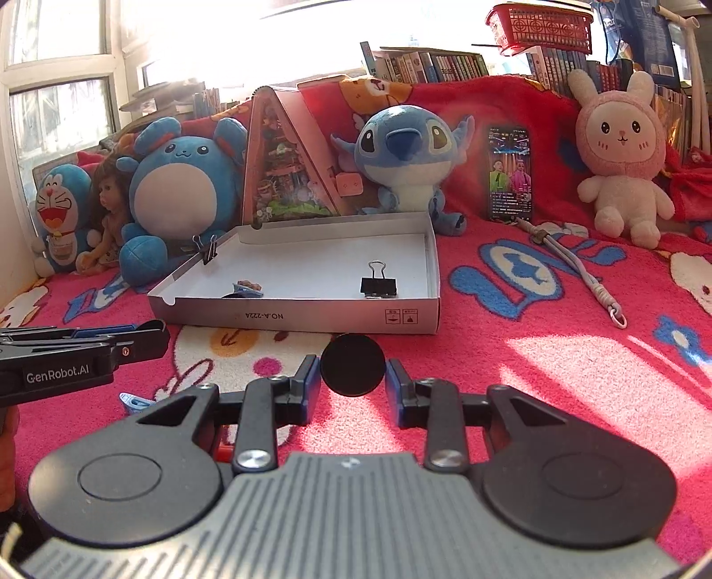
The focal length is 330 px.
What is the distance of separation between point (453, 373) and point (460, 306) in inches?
3.47

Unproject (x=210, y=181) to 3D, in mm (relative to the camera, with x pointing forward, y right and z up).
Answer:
(460, -218, 157)

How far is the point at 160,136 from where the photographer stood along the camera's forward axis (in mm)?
435

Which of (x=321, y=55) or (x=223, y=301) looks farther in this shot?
(x=321, y=55)

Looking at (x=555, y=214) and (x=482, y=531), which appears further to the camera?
(x=555, y=214)

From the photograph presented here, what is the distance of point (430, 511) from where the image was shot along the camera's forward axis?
0.140 feet

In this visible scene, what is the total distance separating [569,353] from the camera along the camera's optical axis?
8.44 inches

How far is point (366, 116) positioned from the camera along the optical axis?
1.636ft

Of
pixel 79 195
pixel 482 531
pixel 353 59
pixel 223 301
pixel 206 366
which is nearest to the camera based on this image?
pixel 482 531

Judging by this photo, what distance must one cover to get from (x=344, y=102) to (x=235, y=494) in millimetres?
570

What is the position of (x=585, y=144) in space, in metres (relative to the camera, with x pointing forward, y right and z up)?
(0.394, 0.367, 0.220)

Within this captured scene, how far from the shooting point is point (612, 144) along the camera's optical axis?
0.346 metres

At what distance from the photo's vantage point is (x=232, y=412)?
0.273 feet

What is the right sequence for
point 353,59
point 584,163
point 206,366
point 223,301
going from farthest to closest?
1. point 353,59
2. point 584,163
3. point 223,301
4. point 206,366

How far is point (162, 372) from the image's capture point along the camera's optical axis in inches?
10.03

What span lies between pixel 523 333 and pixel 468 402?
0.198 meters

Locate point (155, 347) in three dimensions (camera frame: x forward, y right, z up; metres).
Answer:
(0.170, -0.117, -0.038)

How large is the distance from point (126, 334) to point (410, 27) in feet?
2.553

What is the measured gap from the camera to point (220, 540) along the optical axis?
0.035 m

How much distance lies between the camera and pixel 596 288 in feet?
0.890

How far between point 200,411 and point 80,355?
87 millimetres

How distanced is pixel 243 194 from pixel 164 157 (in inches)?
5.87

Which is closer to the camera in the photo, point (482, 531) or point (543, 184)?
point (482, 531)
